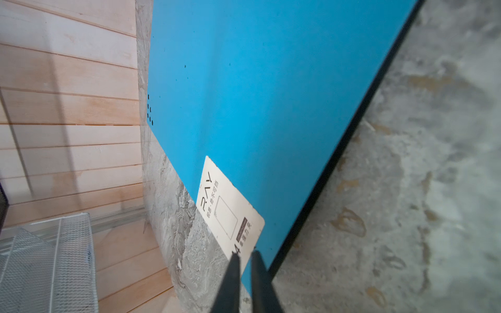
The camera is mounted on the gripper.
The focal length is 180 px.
Check: the cream corner label @ (230, 211) lies to the left of the end effector?
yes
What's the depth to the cream corner label @ (230, 211)? Answer in a sentence.
It's 0.137 m away.
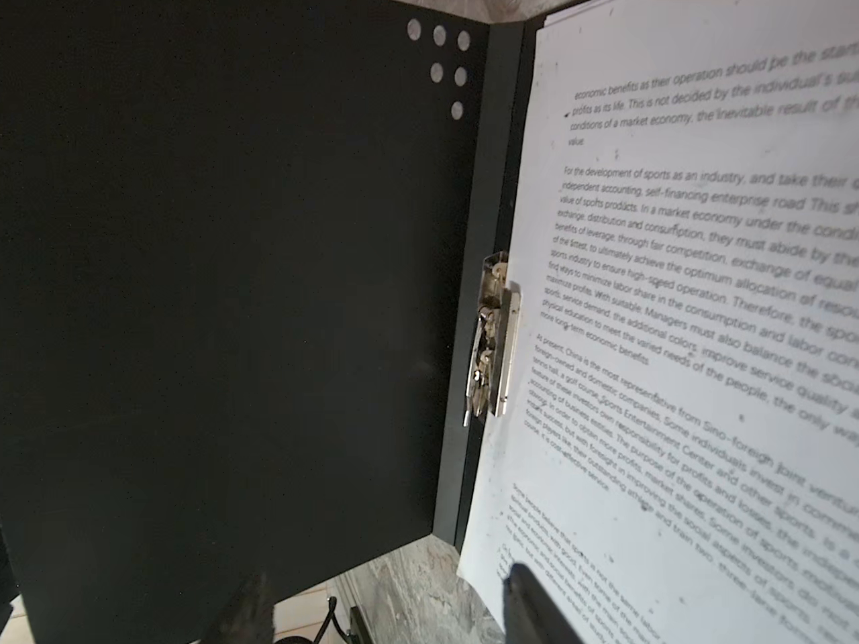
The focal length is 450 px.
Check: the page @ (777, 291) lies to the left of the end effector?
no
What's the depth to the small metal clip @ (492, 339)? Answer in a sentence.
It's 0.257 m away.
